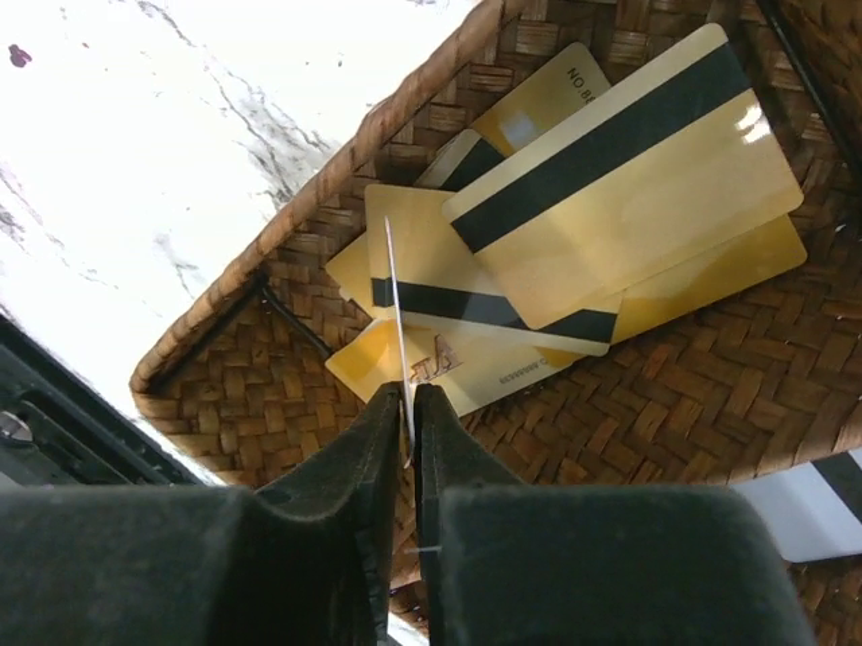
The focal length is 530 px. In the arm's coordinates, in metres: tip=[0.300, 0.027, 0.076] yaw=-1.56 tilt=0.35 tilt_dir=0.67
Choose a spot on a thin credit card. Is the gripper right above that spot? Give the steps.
Thin credit card: pixel (392, 290)
Where the gripper would land: (447, 309)
Offset right in the image ≈ -0.020 m
Offset up in the image ≈ 0.006 m
Image right, in the arm's axes = (cos(yaw), sin(yaw)) = (cos(-1.56), sin(-1.56)) = (0.011, -1.000)
Image up, in the arm's axes = (-sin(yaw), cos(yaw)) = (1.000, 0.011)
Move = offset right × image right + offset up × image up = -0.020 × (0.011, -1.000) + 0.006 × (1.000, 0.011) = (0.006, 0.020) m
New position = tip + move = (0.300, 0.027) + (0.006, 0.020) = (0.306, 0.047) m
Length of the move = √(0.006² + 0.020²) = 0.021 m
Lined up (within 0.02 m)? 0.021 ≥ 0.02, so no
